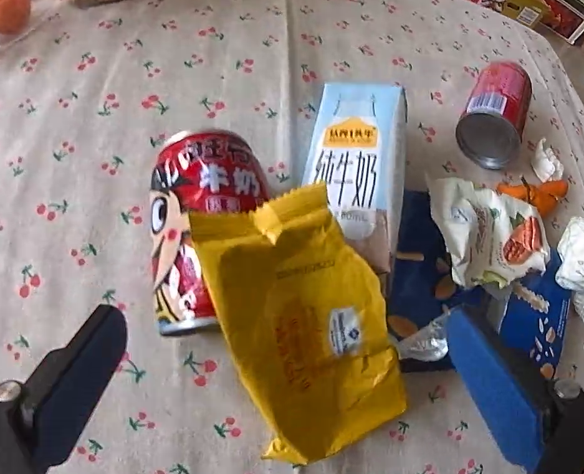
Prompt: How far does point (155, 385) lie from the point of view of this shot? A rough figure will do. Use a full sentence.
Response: Point (155, 385) is at a depth of 16 cm.

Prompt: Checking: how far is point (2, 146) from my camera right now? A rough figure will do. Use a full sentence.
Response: From where the picture was taken, point (2, 146) is about 18 cm away.

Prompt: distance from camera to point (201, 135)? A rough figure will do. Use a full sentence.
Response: The distance from the camera to point (201, 135) is 16 cm.

